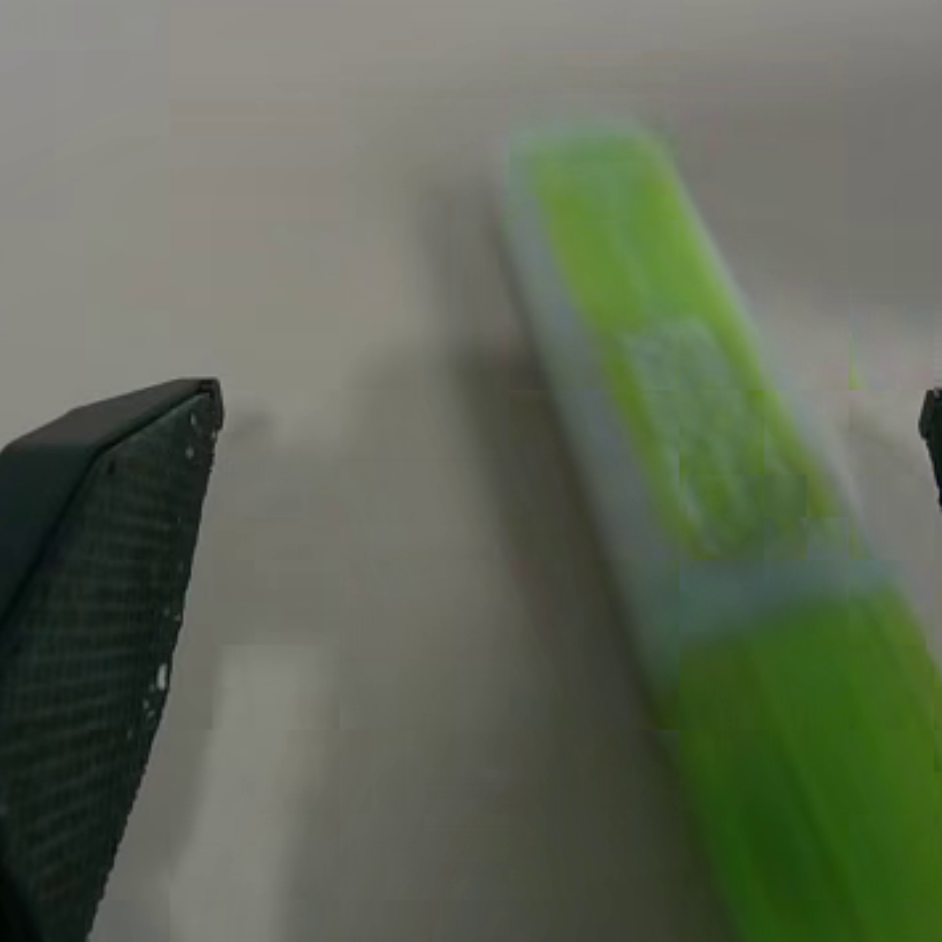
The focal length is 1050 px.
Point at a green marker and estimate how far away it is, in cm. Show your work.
Pixel: (723, 587)
Opposite edges: (638, 641), (860, 533)
Apparent span = √((860 − 638)² + (641 − 533)²) = 247 px
True span ≈ 2.5 cm
Distance from the camera = focal length × true span ÷ apparent span = 1050 × 2.5 ÷ 247 = 10.6 cm
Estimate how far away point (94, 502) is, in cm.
7.3
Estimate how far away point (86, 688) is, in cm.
7.0
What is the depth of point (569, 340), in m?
0.126
